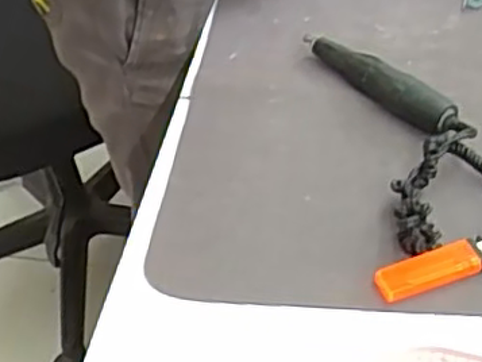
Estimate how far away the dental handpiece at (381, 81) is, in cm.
61.9
